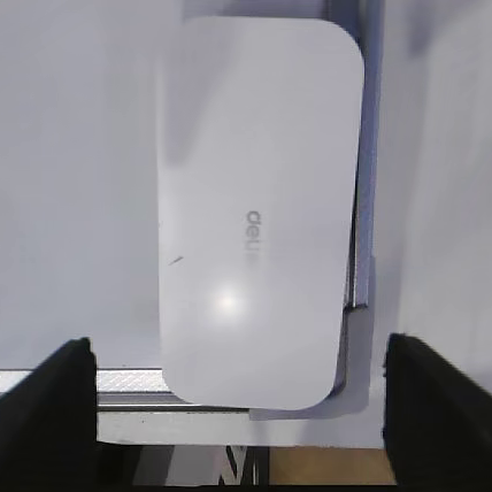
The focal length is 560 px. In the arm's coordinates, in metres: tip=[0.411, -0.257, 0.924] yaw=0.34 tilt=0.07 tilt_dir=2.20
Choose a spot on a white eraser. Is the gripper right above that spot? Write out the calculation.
White eraser: pixel (259, 207)
Going straight down, the gripper lands at: (237, 263)
Gap right in the image ≈ 0.006 m
Gap up in the image ≈ 0.018 m
Image right, in the arm's axes = (cos(yaw), sin(yaw)) = (cos(0.34), sin(0.34)) = (0.943, 0.333)
Image up, in the arm's axes = (-sin(yaw), cos(yaw)) = (-0.333, 0.943)
Move = gap right × image right + gap up × image up = 0.006 × (0.943, 0.333) + 0.018 × (-0.333, 0.943) = (0.000, 0.019) m
Goal = tip + move = (0.411, -0.257) + (0.000, 0.019) = (0.411, -0.238) m
Distance to move = √(0.000² + 0.019²) = 0.019 m
Lined up (within 0.02 m)? 0.019 < 0.02, so yes
